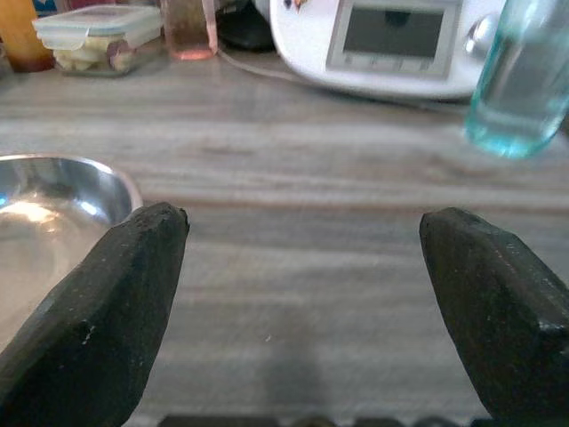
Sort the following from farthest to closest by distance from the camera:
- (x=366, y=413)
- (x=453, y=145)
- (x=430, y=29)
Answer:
(x=430, y=29), (x=453, y=145), (x=366, y=413)

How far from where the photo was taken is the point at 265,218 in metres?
0.219

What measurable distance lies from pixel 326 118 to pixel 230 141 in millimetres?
100

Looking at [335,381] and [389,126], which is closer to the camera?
[335,381]

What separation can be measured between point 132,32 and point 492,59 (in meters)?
0.392

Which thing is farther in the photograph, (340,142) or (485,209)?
(340,142)

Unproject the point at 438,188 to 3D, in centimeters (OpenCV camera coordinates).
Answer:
(10.8, -1.4, 25.0)

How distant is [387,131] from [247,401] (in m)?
0.260

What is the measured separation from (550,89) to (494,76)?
0.037 metres

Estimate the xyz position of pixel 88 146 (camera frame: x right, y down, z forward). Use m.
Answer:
(-0.159, -0.050, 0.292)

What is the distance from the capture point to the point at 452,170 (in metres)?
0.269

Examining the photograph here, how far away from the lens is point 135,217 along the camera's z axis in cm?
8.1

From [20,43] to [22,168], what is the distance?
33.0cm

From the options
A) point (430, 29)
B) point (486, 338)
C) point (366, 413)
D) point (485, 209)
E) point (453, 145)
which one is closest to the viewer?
point (486, 338)

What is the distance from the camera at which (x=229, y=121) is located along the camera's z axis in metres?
0.336

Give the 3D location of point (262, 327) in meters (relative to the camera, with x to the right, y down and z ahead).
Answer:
(-0.009, 0.052, 0.157)

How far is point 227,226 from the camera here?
0.212m

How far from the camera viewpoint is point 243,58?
51.1 centimetres

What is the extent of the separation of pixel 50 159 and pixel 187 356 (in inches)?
5.89

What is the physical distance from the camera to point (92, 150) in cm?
28.5

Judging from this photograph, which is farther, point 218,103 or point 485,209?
point 218,103

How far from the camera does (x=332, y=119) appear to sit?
343 mm

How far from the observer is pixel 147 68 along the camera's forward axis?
1.556ft
